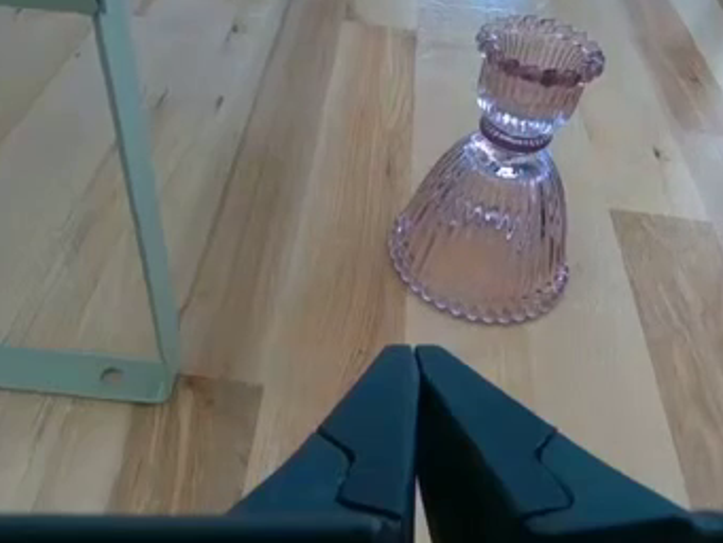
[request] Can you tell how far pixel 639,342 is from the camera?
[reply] Roughly 26.2 cm
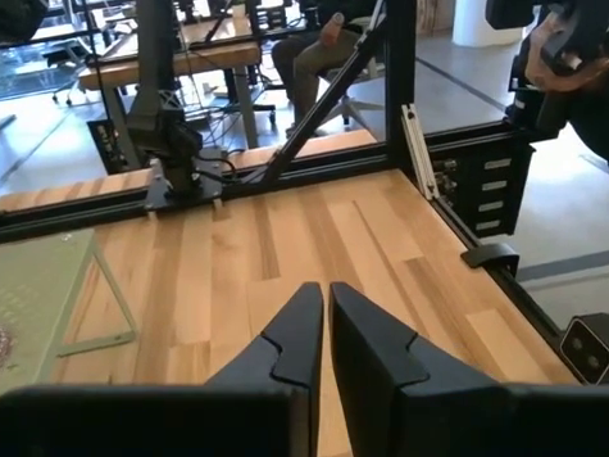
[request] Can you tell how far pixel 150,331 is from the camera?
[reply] Roughly 48.5 cm
